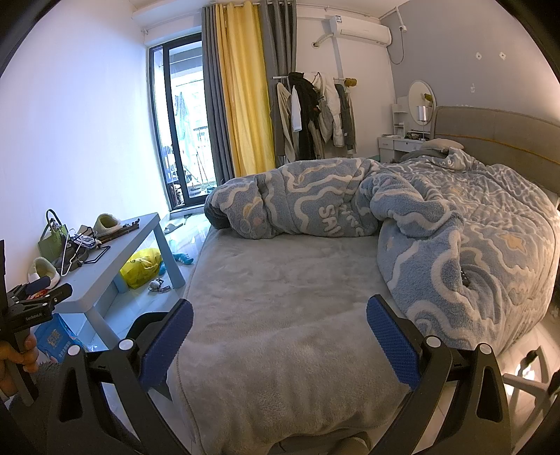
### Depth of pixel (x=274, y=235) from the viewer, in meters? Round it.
0.6 m

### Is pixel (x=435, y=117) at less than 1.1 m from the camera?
No

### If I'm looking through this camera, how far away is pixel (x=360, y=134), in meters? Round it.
2.3 m

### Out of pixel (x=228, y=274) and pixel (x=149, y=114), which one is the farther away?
Pixel (x=149, y=114)

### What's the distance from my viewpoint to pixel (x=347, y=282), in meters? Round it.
0.4 m

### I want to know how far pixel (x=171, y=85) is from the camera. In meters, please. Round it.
1.9 m

